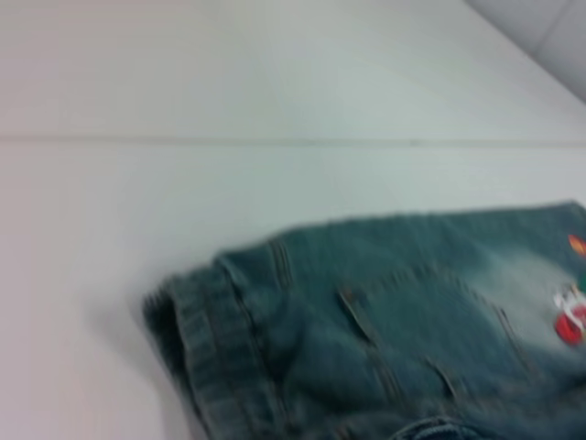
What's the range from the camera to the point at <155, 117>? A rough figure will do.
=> 18 inches
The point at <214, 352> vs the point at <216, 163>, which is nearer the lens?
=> The point at <214, 352>
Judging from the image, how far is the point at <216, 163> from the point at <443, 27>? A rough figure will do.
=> 26 inches
